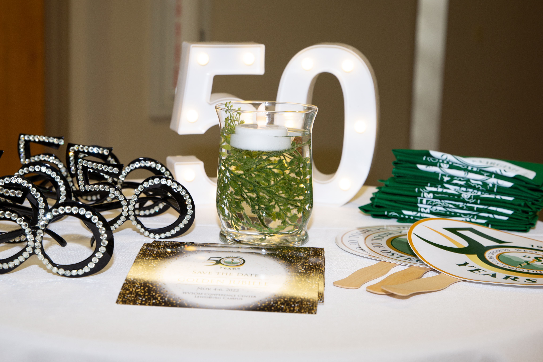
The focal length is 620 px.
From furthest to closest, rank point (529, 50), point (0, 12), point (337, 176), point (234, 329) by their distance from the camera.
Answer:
point (529, 50) → point (0, 12) → point (337, 176) → point (234, 329)

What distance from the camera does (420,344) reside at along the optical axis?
0.66 m

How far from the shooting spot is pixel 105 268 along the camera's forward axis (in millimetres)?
845

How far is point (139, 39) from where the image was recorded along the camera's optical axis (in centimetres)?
262

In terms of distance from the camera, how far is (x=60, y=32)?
2564 mm

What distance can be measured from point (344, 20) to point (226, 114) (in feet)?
8.37

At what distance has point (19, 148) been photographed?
110 cm

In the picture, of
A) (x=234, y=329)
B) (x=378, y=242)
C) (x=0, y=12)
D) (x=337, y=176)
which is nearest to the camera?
(x=234, y=329)

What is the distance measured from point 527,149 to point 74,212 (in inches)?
193

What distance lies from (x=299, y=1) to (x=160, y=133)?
3.29ft

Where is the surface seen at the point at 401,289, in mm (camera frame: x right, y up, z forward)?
(162, -134, 782)

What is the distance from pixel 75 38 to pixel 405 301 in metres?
2.08

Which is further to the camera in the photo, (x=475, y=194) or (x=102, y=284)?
(x=475, y=194)

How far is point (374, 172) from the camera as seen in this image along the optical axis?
3.66 meters

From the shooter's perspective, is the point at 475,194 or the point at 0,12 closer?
the point at 475,194

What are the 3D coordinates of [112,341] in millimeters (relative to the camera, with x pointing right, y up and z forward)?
(-162, -162, 636)

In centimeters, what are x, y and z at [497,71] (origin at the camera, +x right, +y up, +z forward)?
(167, 81, 461)

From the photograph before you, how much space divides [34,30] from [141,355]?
7.69ft

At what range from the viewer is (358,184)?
1246 mm

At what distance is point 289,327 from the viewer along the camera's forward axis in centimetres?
68

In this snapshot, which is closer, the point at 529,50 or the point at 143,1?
the point at 143,1

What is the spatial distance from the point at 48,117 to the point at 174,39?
66 centimetres

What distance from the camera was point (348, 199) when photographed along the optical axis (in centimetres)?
125
